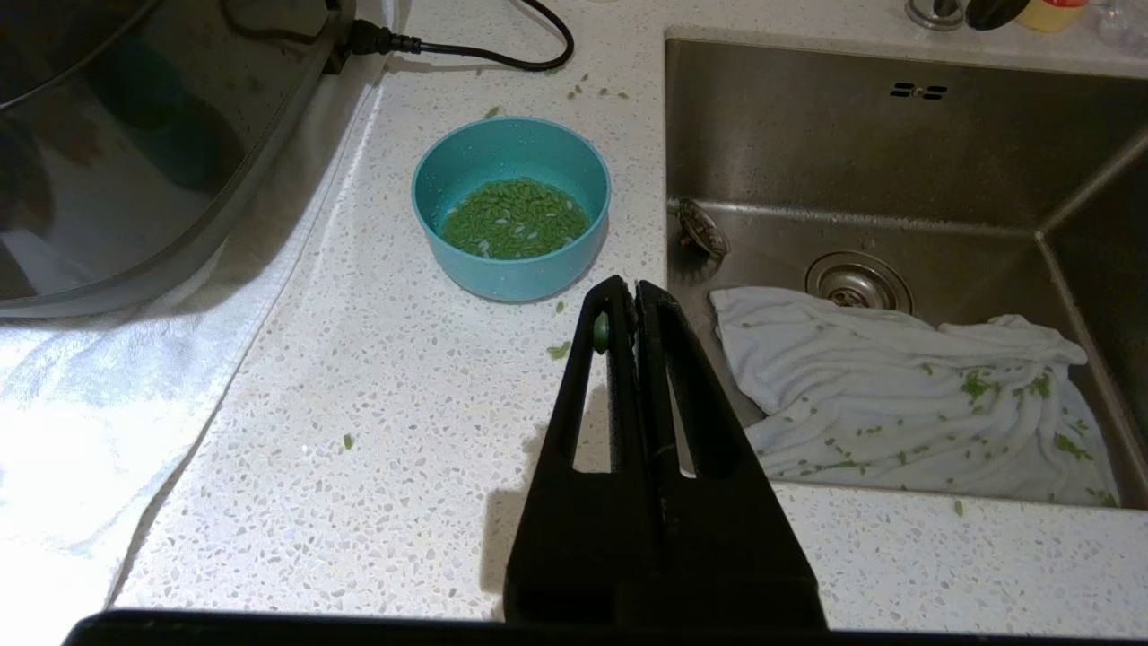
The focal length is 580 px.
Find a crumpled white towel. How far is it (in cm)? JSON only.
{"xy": [907, 395], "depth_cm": 49.7}
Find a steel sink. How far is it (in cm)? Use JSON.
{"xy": [862, 135], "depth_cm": 53.3}
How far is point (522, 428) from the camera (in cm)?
28.6
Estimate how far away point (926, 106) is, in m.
0.507
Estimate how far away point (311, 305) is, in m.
0.319
